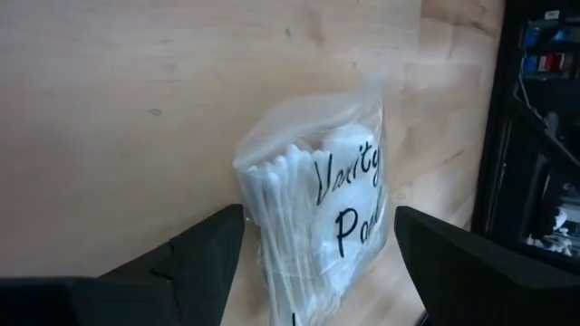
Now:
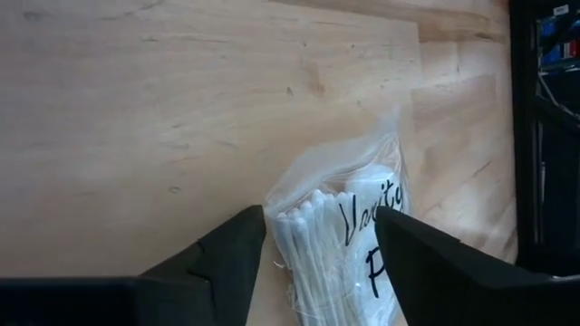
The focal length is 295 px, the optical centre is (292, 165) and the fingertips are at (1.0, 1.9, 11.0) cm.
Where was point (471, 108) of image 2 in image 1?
[455, 95]
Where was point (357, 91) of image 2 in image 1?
[354, 51]
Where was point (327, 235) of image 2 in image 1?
[299, 194]
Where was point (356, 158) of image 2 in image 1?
[338, 115]
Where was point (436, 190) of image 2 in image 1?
[410, 169]
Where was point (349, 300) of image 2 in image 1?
[315, 258]
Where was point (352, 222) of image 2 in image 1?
[326, 182]
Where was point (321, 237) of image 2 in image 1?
[292, 195]
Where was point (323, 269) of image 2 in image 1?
[292, 227]
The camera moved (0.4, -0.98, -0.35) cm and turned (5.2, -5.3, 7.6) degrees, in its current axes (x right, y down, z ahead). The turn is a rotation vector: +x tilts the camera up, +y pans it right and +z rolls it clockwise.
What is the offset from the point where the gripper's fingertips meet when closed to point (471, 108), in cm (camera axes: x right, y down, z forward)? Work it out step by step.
Same point in image 1: (455, 95)
Lens distortion: small
Corrected for the turn = (455, 95) rotated by (-5.2, 5.3, -7.6) degrees = (479, 96)
Disparity in y = 96 - 108 = -12 px
Pixels from centre = 96 - 165 = -69 px
Depth = (focal length * move down - pixels from centre * move ahead) / disparity = (295 * (-0.98) - (-69) * (-0.35)) / (-12) = (-289.1 - 24.15) / (-12) = -313.25 / (-12) = 26.1 cm
Right of the camera ≈ 16.1 cm
Down from the camera ≈ -5.2 cm
Offset = (right, down, depth) - fingertips = (16.1, -5.2, 26.1) - (1.0, 1.9, 11.0) = (15.1, -7.1, 15.1) cm
Between the fingers? no
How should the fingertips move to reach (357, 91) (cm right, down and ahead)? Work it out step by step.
Same point in image 1: (354, 51)
Lens distortion: small
Corrected for the turn = (354, 51) rotated by (-5.2, 5.3, -7.6) degrees = (367, 70)
Disparity in y = 70 - 91 = -21 px
Pixels from centre = 70 - 165 = -95 px
Depth = (focal length * move down - pixels from centre * move ahead) / disparity = (295 * (-0.98) - (-95) * (-0.35)) / (-21) = (-289.1 - 33.25) / (-21) = -322.35 / (-21) = 15.4 cm
Right of the camera = (x - centre x) * depth / focal length = (357 - 292) * 15.4 / 295 = 3.4 cm
Down from the camera = (y - centre y) * depth / focal length = (91 - 165) * 15.4 / 295 = -3.9 cm
Offset = (right, down, depth) - fingertips = (3.4, -3.9, 15.4) - (1.0, 1.9, 11.0) = (2.4, -5.8, 4.4) cm
Between the fingers? no
